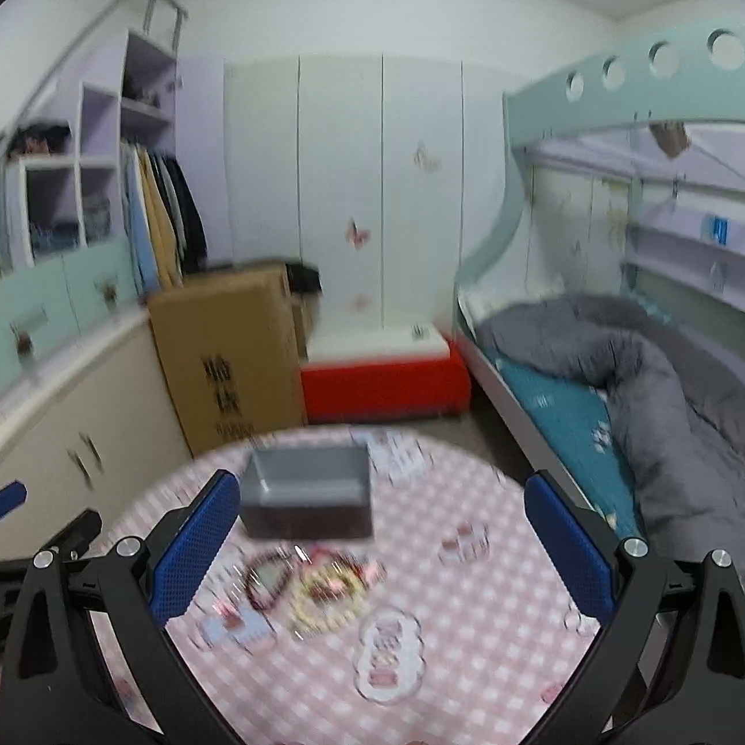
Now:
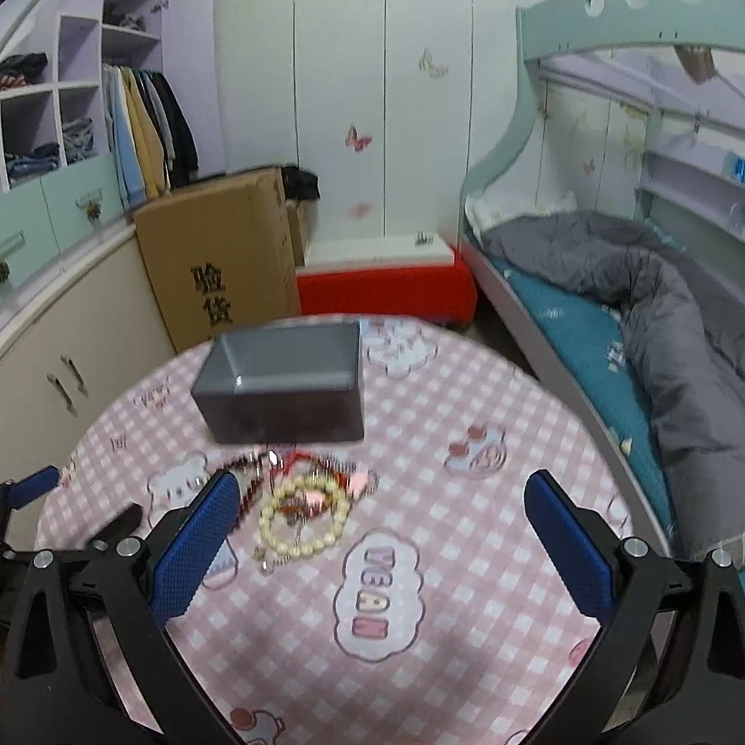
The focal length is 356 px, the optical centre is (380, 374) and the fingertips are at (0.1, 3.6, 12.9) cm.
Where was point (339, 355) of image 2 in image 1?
[353, 472]
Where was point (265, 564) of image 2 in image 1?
[298, 633]
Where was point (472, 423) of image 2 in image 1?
[462, 523]
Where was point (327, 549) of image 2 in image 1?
[348, 623]
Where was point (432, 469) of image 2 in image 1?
[429, 560]
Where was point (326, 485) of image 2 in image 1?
[345, 575]
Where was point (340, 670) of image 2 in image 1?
[360, 710]
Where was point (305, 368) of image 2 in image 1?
[322, 479]
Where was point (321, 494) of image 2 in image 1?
[341, 582]
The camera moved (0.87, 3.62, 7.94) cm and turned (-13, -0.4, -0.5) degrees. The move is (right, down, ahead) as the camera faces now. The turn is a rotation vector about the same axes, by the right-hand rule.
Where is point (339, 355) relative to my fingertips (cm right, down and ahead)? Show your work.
In image 1: (353, 472)
Lens distortion: too large to triangulate
Estimated depth ≈ 36.1 cm
Right of the camera = (x − centre x) × depth / focal length = (339 − 380) × 36.1 / 356 = -4.2 cm
Down from the camera = (y − centre y) × depth / focal length = (355 − 374) × 36.1 / 356 = -1.9 cm
Offset = (right, down, depth) − fingertips = (-4.2, -1.9, 36.1) − (0.1, 3.6, 12.9) = (-4.3, -5.5, 23.2) cm
If I closed now, would that point be between the fingertips? no
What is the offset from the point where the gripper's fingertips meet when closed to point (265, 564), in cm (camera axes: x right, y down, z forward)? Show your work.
In image 1: (298, 633)
Lens distortion: too large to triangulate
Estimated depth ≈ 22.2 cm
Right of the camera ≈ -8.4 cm
Down from the camera ≈ 13.8 cm
Offset = (right, down, depth) − fingertips = (-8.4, 13.8, 22.2) − (0.1, 3.6, 12.9) = (-8.5, 10.2, 9.3) cm
If I closed now, would that point be between the fingertips? no
